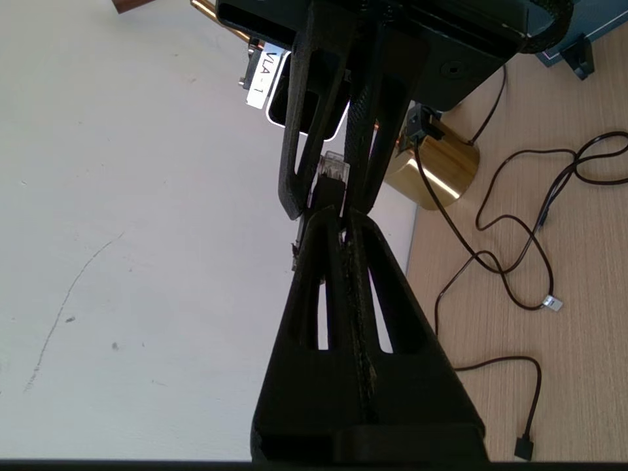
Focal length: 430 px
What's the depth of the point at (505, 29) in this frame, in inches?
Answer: ~6.3 in
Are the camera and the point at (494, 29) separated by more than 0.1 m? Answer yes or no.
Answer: yes
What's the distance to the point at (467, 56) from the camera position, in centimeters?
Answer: ~16.7 cm
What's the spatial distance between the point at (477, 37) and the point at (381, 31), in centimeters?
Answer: ~3.9 cm
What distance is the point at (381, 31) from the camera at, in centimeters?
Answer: ~15.5 cm
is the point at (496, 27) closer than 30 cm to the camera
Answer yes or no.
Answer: yes
